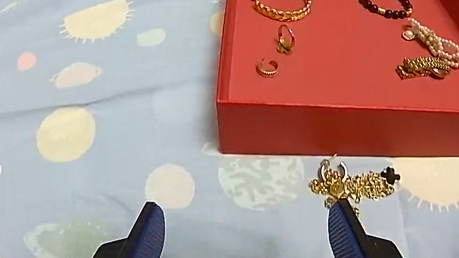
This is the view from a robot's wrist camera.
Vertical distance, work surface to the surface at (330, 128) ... 3 cm.
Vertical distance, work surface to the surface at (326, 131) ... 3 cm.
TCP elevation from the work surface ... 6 cm.
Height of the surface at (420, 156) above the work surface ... 0 cm.
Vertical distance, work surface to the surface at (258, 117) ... 4 cm.
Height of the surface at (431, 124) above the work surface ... 4 cm.
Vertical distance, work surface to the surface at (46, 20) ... 0 cm.
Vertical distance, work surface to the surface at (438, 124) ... 4 cm.
